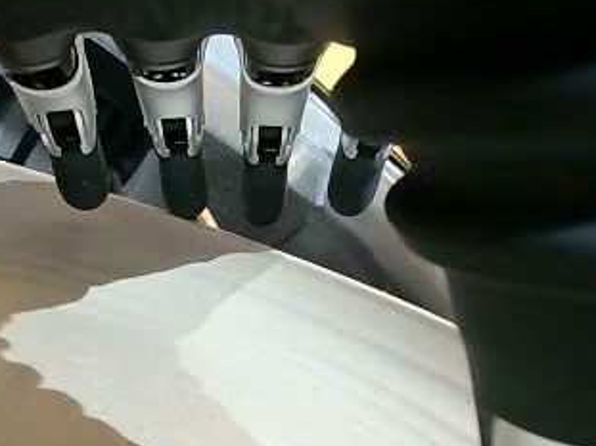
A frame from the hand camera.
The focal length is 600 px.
Compared with point (79, 301), is point (56, 372) closer to the camera?
Yep
Compute the norm of the vector from point (194, 332) to point (96, 379).
Approximately 37 millimeters
Distance from camera to point (194, 332) minus distance to point (96, 379): what is it?
Approximately 33 millimeters
Along the viewing direction, how far away is point (165, 23)?
Approximately 89 millimeters
